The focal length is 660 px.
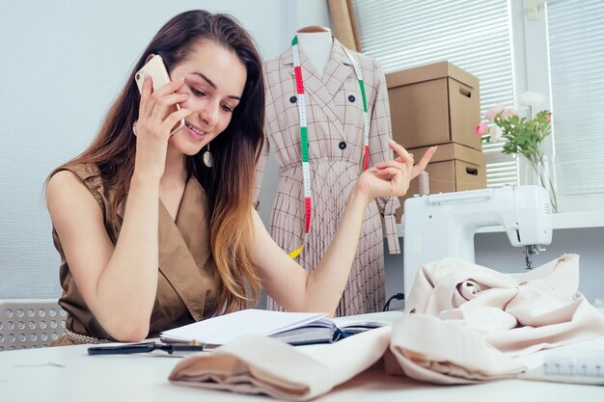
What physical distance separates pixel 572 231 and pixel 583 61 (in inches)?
29.4

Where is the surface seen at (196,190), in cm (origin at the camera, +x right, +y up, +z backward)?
(-26, 3, -161)

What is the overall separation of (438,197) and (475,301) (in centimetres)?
84

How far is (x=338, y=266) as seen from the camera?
1652mm

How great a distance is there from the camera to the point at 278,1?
11.1ft

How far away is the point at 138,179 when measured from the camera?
4.33ft

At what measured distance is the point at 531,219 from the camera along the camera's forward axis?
5.51 feet

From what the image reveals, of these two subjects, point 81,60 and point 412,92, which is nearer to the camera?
point 81,60

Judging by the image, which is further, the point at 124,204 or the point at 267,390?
the point at 124,204

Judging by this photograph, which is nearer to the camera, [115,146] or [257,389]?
[257,389]

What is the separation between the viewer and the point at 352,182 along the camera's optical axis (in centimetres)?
260

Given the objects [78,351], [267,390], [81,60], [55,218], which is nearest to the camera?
[267,390]

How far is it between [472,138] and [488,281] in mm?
1866

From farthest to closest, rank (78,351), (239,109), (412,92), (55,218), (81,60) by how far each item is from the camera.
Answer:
1. (412,92)
2. (81,60)
3. (239,109)
4. (55,218)
5. (78,351)

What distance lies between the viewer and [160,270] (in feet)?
4.64

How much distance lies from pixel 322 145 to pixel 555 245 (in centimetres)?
103

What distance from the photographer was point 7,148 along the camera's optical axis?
6.85ft

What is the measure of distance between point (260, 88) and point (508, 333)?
3.52 ft

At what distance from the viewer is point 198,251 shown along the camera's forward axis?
5.04ft

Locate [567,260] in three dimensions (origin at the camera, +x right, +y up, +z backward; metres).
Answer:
(0.50, -0.11, -1.24)

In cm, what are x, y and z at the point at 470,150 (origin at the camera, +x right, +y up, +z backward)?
(72, 21, -283)

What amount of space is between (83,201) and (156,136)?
0.70ft

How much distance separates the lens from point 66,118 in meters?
2.28
